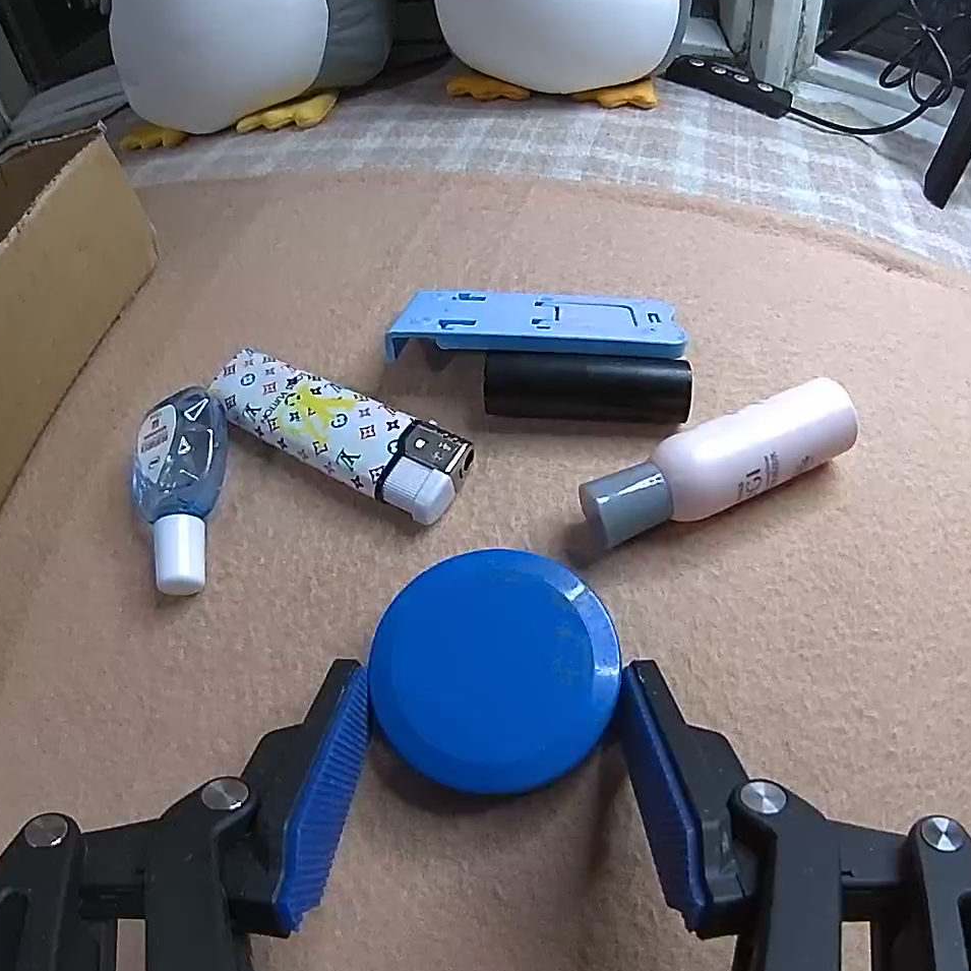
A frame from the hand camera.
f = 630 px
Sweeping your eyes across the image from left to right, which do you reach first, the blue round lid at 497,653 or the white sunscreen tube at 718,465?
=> the blue round lid
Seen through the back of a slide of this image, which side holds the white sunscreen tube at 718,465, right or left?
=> left
